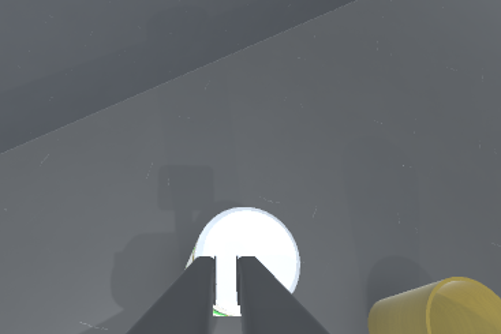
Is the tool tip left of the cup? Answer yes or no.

Yes.

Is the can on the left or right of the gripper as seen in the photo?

Right.

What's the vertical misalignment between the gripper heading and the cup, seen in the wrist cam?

0.122 meters down.

